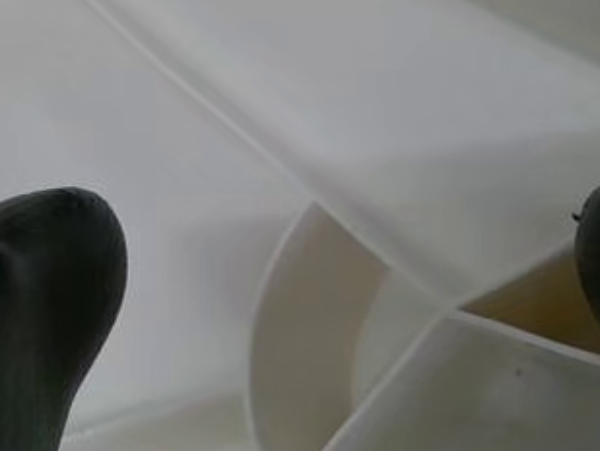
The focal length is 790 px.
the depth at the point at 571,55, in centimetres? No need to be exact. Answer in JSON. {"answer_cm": 13}
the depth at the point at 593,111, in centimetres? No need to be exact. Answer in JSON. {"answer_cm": 13}
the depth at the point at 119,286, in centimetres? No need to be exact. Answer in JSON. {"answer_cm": 11}
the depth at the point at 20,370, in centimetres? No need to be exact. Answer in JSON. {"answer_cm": 7}
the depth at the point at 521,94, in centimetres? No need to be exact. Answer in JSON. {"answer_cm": 13}
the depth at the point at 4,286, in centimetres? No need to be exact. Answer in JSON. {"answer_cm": 7}
